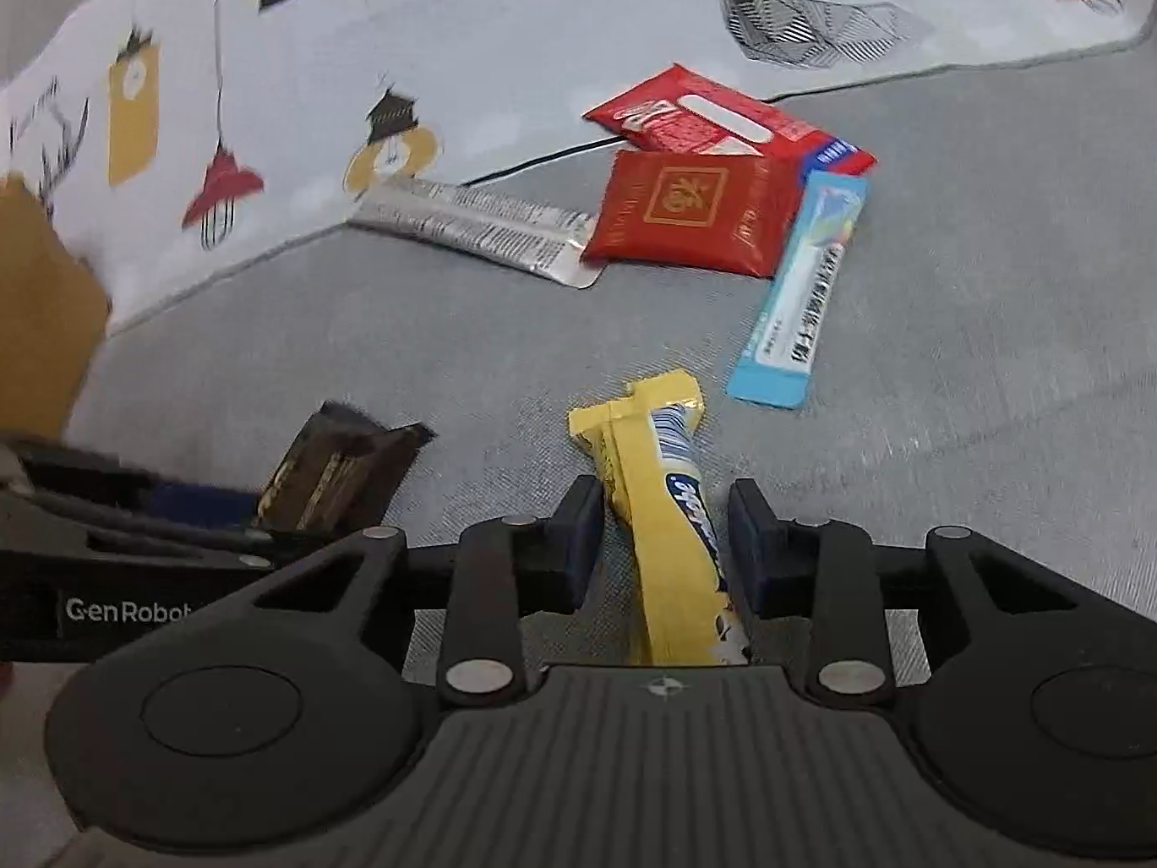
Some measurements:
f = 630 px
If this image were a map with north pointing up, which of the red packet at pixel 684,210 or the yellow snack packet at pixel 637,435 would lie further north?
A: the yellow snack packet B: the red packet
B
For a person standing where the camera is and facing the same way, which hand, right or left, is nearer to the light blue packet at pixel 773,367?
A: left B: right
B
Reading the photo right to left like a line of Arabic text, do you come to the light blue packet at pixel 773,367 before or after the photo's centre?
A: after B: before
B
